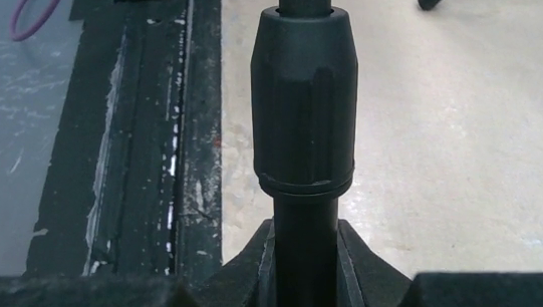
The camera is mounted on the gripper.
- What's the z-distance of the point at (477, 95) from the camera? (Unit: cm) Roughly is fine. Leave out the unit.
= 36
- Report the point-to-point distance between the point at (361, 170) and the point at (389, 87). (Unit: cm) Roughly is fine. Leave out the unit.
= 9
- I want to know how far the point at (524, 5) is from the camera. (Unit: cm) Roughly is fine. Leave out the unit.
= 39
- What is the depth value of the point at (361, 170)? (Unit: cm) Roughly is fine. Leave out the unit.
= 35
